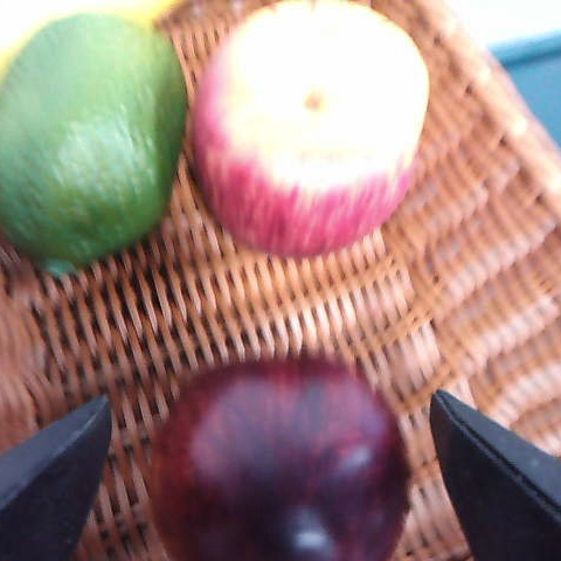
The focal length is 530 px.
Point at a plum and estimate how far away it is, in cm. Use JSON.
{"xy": [282, 461], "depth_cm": 10.8}
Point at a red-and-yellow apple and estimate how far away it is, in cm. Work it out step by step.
Position in the image: (311, 122)
Edges: (193, 102), (417, 150)
Span in the image = √((417 − 193)² + (150 − 102)²) = 229 px
True span ≈ 6.4 cm
Depth = focal length × true span ÷ span in the image = 530 × 6.4 ÷ 229 = 14.8 cm
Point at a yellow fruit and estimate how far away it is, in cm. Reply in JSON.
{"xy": [7, 34], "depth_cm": 17.2}
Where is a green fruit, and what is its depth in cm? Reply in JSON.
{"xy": [84, 136], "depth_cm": 14.5}
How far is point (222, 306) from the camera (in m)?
0.186
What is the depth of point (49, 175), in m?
0.144
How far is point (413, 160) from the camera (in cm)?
14.8
